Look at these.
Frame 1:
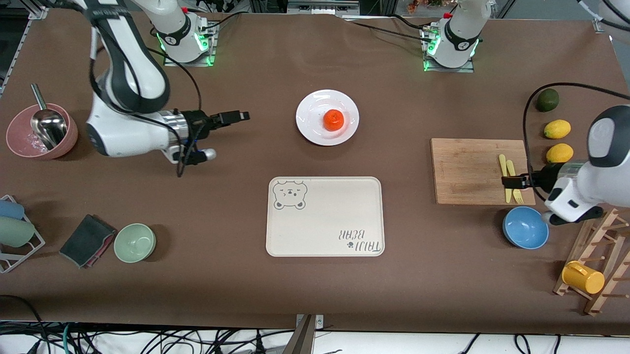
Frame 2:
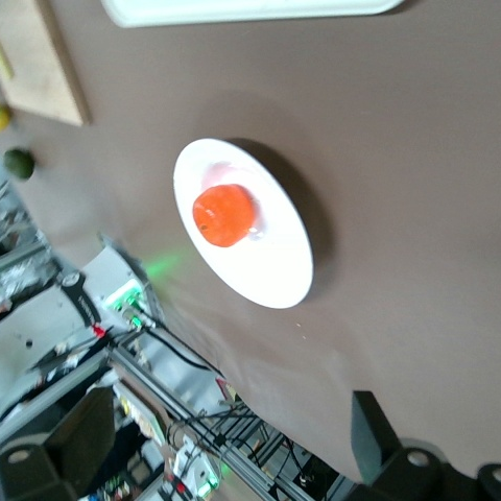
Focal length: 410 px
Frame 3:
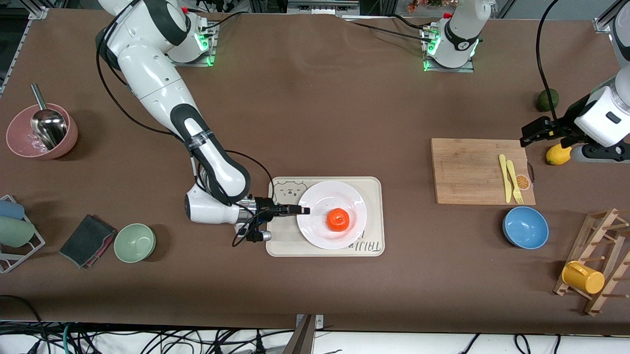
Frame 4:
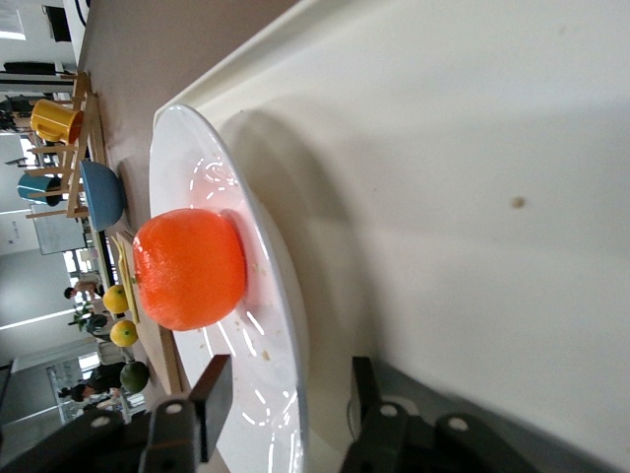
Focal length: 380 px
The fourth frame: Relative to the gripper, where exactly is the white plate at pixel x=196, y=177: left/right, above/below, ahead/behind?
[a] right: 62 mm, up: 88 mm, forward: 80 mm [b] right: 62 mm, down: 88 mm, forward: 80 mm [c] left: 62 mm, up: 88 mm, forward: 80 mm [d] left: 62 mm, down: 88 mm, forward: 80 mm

[c]

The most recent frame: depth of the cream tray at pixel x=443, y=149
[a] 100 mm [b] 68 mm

[a]

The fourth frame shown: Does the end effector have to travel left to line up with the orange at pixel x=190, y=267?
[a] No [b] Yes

[b]

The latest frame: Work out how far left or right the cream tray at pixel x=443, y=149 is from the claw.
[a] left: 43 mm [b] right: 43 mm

[b]

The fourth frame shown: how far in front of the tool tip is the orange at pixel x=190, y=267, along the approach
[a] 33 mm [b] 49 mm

[a]

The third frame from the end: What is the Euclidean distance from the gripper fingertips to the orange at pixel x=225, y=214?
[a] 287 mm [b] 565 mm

[a]

